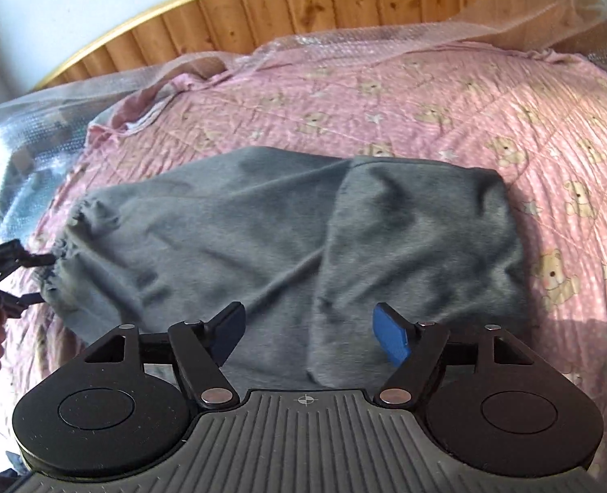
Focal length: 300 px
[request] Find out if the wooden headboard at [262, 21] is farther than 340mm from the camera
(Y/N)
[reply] Y.
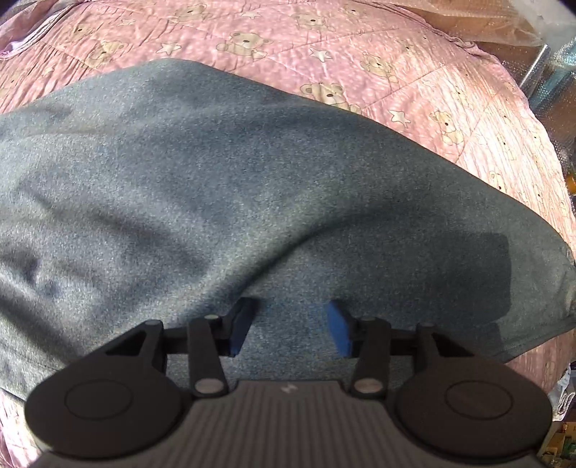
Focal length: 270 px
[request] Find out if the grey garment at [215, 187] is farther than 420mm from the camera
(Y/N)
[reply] N.
